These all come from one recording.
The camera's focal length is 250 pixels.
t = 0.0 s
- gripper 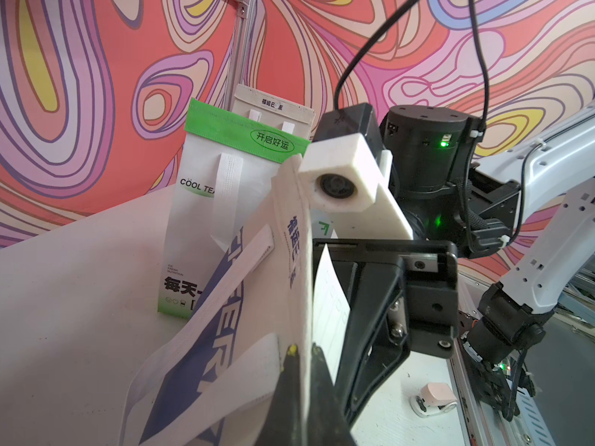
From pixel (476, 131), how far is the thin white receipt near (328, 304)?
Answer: 189 mm
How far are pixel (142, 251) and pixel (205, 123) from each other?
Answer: 282 mm
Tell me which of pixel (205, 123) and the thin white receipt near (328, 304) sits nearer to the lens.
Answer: the thin white receipt near (328, 304)
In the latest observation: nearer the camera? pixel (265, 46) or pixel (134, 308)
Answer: pixel (134, 308)
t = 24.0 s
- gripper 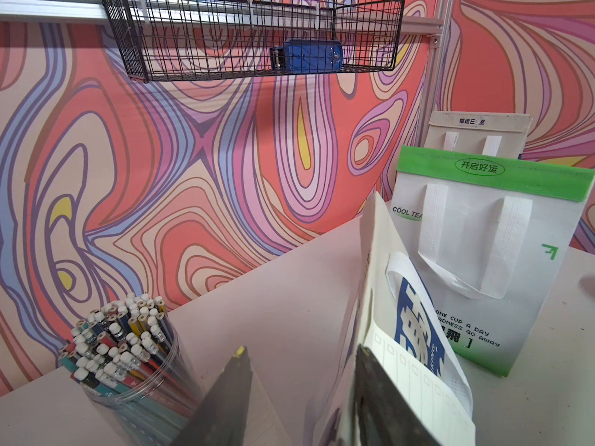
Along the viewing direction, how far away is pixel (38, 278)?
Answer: 366 mm
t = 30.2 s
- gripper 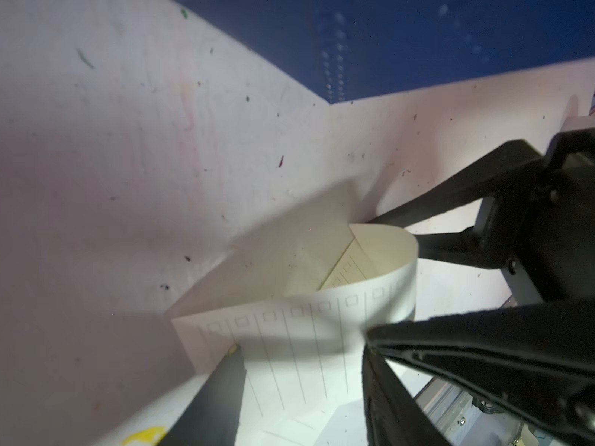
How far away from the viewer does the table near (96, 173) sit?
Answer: 67 mm
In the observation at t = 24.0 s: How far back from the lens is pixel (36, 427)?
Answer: 341 mm
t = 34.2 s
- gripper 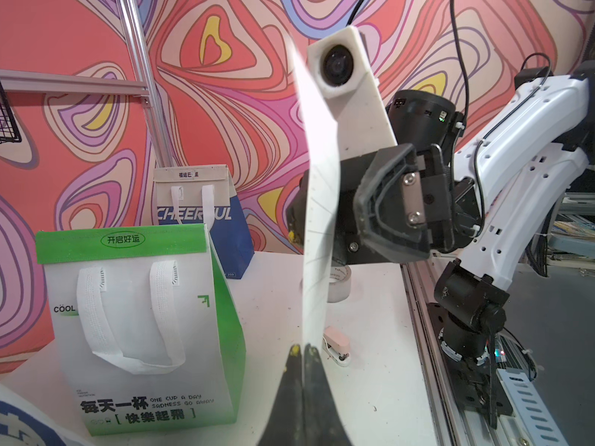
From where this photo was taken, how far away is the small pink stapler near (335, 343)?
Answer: 420 mm
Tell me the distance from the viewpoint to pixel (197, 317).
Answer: 298 mm
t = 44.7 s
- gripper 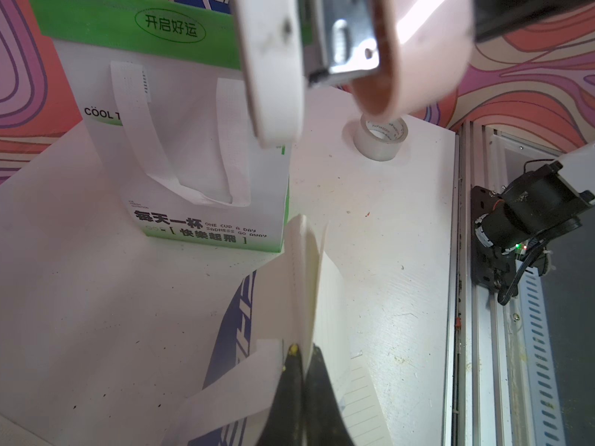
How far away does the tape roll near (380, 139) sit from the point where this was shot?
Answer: 477 mm
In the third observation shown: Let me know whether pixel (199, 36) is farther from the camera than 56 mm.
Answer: yes
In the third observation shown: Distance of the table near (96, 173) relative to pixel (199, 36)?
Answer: 46 mm
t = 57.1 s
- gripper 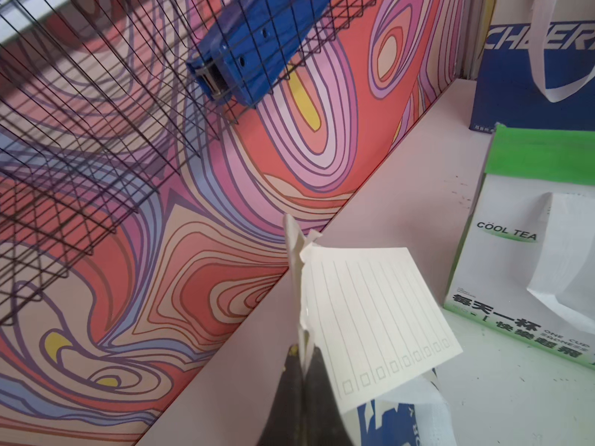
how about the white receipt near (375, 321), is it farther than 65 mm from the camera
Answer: yes
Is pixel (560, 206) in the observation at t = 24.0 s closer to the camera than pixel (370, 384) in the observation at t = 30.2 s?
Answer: no
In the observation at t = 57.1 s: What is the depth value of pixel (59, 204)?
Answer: 251 mm
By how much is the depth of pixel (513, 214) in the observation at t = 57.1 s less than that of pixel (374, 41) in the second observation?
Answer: 373 mm
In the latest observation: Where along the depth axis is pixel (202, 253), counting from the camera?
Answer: 384 mm
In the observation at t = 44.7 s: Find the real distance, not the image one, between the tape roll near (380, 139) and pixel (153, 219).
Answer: 407 mm
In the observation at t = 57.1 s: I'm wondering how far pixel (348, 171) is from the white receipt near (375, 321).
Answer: 428 mm
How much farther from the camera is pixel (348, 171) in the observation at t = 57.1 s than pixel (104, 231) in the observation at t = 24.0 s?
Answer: 131 mm
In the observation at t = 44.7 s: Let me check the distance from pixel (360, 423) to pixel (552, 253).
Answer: 451 mm
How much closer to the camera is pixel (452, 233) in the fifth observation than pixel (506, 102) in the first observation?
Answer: 120 mm
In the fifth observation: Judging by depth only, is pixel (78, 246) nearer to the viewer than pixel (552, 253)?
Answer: yes
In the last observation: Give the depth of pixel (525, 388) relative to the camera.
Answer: 303 mm
